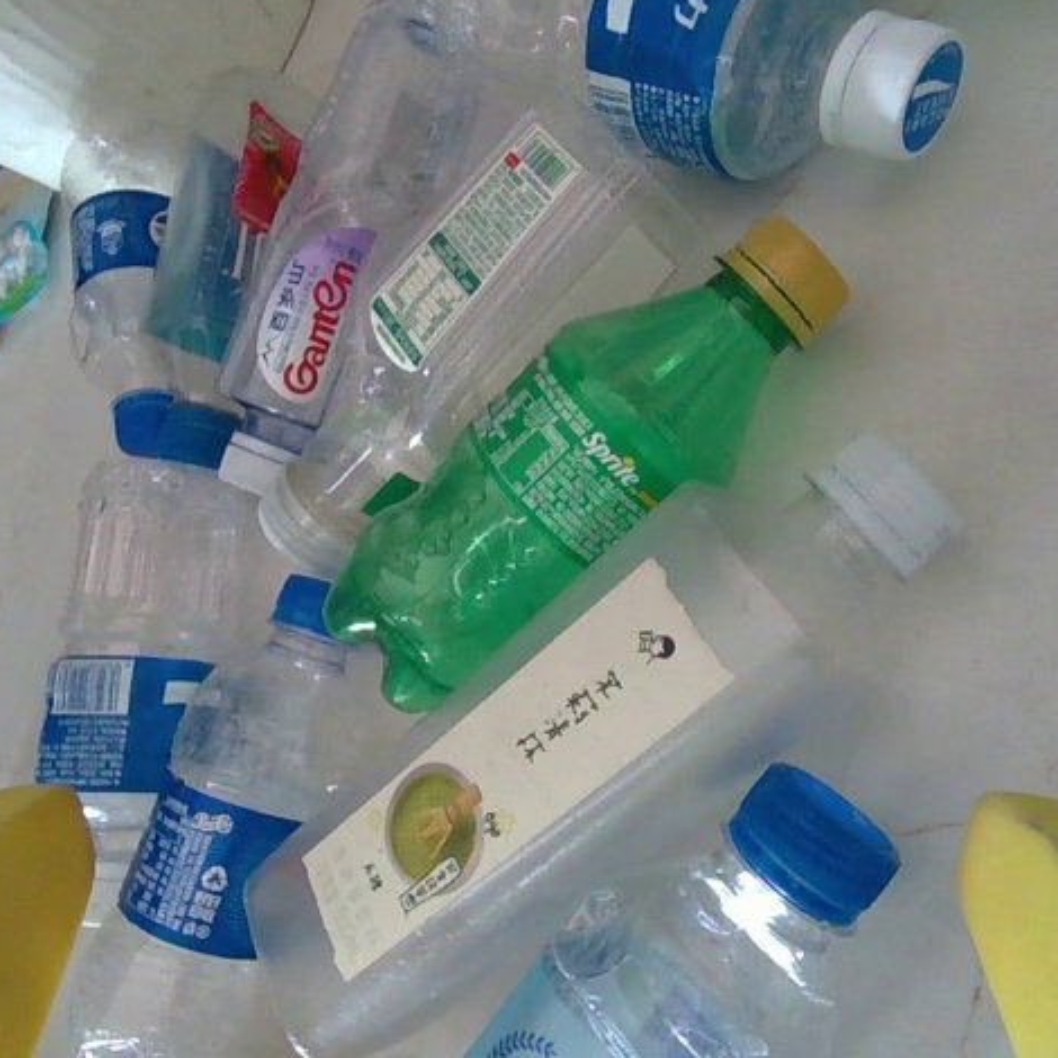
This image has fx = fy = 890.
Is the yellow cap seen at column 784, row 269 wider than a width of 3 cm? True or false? False.
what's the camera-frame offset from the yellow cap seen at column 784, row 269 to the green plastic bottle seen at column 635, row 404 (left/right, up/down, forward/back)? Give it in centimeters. 3.5 cm left / 3.2 cm down / 0.1 cm forward.
